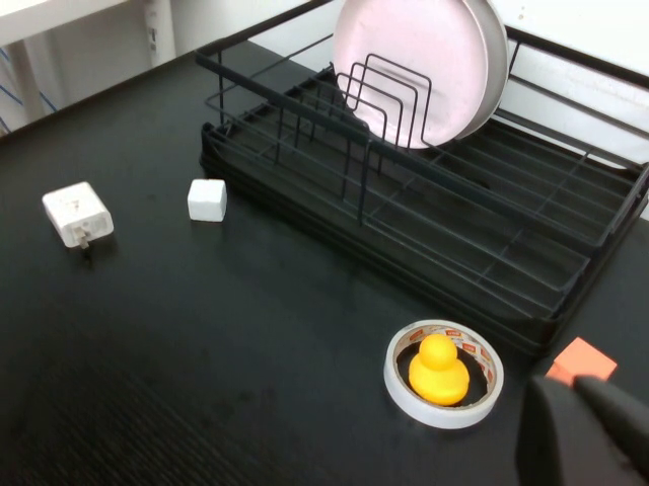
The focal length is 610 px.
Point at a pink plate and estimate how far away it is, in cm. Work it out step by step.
Location: (422, 48)
Edge pixels: (337, 73), (487, 73)
Size in pixels = 487 − 337 = 150 px
True size ≈ 17.5 cm
Distance = focal length × true size ÷ size in pixels = 610 × 17.5 ÷ 150 = 71.2 cm
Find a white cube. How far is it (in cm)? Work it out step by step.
Location: (208, 196)
Edge pixels: (207, 179), (207, 221)
Size in pixels = 221 − 179 = 42 px
True size ≈ 4.3 cm
Distance = focal length × true size ÷ size in pixels = 610 × 4.3 ÷ 42 = 62.5 cm
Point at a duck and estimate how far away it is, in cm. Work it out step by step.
Location: (438, 377)
Edge pixels: (421, 342), (452, 404)
Size in pixels = √((452 − 421)² + (404 − 342)²) = 69 px
True size ≈ 5.4 cm
Distance = focal length × true size ÷ size in pixels = 610 × 5.4 ÷ 69 = 47.7 cm
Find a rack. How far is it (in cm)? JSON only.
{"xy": [431, 225], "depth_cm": 65.3}
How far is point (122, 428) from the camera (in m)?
0.47
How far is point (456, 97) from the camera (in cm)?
68.8
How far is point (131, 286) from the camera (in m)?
0.57
